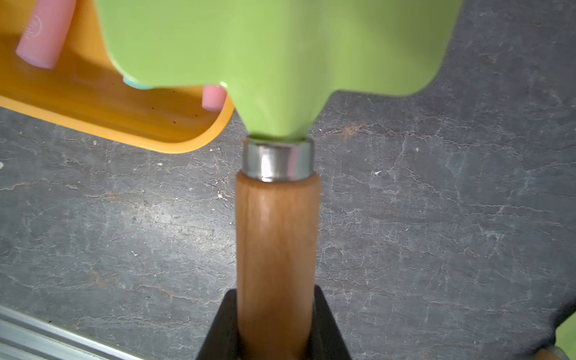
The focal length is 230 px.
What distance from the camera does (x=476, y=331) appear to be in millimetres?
316

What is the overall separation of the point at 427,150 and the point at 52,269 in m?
0.445

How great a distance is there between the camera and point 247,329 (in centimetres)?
6.6

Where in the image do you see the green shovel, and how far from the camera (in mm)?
(271, 45), 51 mm

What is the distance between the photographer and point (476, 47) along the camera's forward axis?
0.256m

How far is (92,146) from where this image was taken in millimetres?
234

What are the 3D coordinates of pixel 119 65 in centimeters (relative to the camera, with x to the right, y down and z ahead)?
(-3.6, -2.3, 4.7)

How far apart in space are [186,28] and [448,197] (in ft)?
1.025

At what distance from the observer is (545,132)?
0.279 metres

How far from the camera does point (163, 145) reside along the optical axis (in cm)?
17.2

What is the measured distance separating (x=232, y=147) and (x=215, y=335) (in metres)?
0.197

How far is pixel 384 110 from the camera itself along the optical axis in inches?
10.16

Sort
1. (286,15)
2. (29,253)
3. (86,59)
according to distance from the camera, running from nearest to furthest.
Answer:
1. (286,15)
2. (86,59)
3. (29,253)

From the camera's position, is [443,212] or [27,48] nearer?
[27,48]

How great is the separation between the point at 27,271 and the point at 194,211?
210 mm

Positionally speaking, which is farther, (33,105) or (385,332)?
(385,332)

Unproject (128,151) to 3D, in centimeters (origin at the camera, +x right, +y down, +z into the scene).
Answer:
(-17.3, -2.9, 23.9)

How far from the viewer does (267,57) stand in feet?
0.171
